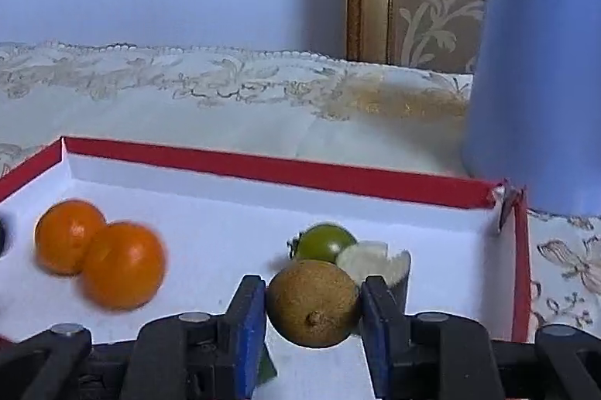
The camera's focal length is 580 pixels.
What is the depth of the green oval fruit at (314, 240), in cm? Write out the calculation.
Actual size ≈ 2.9 cm
Endpoints: (294, 238), (350, 245)
Size in the image = √((350 − 294)² + (245 − 238)²) = 56 px
Distance from the camera = focal length × actual size ÷ size in the image = 580 × 2.9 ÷ 56 = 30.0 cm
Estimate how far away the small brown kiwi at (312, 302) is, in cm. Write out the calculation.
Actual size ≈ 2.1 cm
Endpoints: (312, 260), (312, 347)
Size in the image = 347 − 260 = 87 px
Distance from the camera = focal length × actual size ÷ size in the image = 580 × 2.1 ÷ 87 = 14.0 cm
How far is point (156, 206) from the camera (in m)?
0.372
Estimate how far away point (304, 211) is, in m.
0.362
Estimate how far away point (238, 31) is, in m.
1.004
